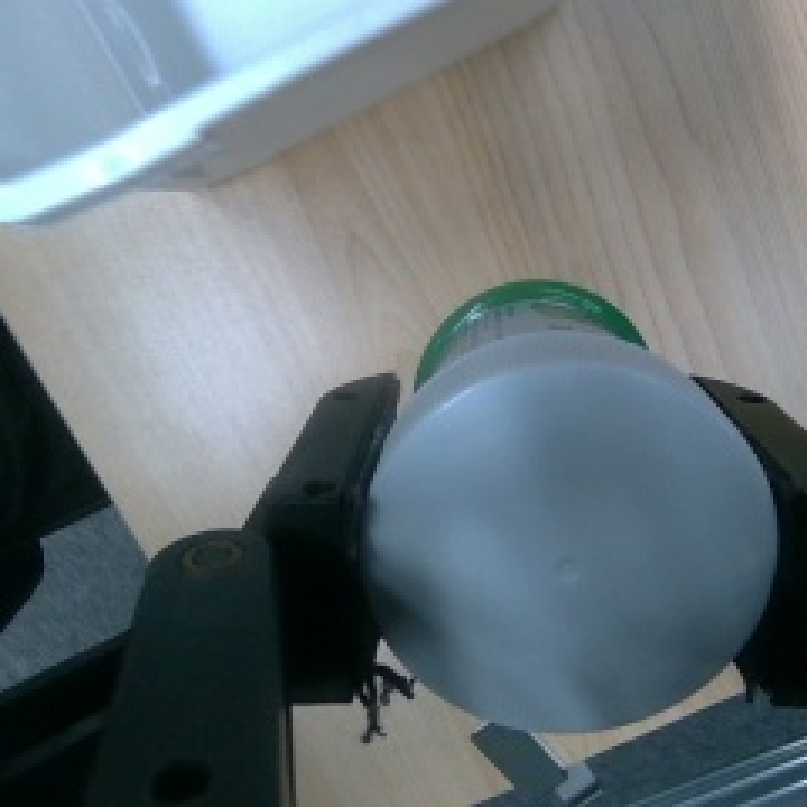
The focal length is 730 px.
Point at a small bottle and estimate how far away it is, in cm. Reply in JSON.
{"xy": [569, 536], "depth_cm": 7.7}
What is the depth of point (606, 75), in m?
0.256
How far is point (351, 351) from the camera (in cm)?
27.3
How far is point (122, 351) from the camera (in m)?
0.266
